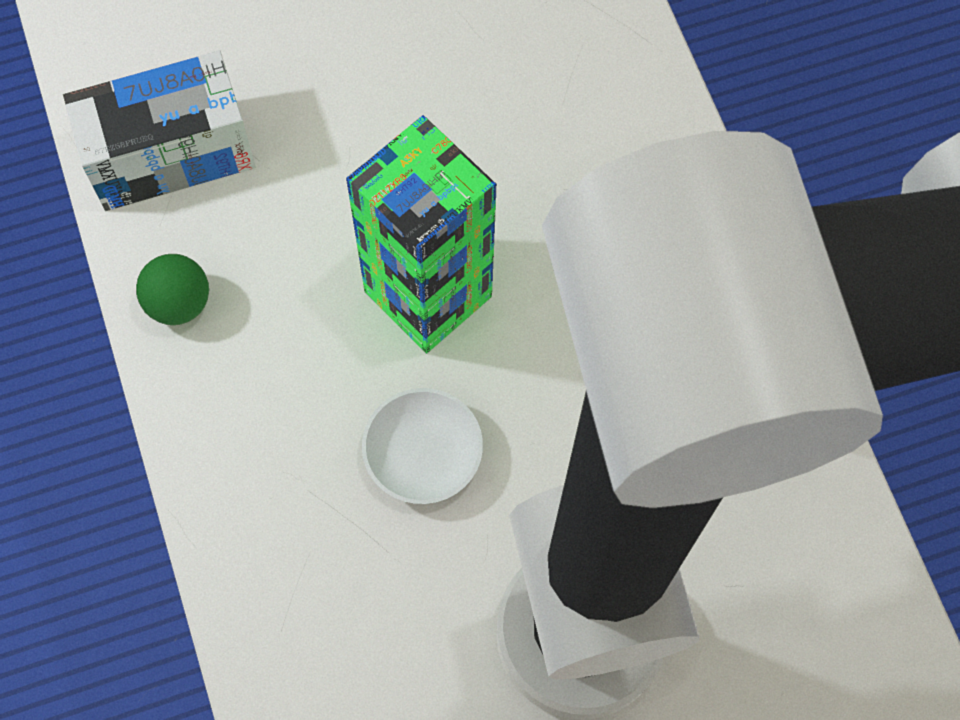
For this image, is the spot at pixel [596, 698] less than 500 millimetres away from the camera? No.
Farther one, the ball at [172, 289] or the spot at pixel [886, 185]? The spot at pixel [886, 185].
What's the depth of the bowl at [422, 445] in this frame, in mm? 1124 millimetres.
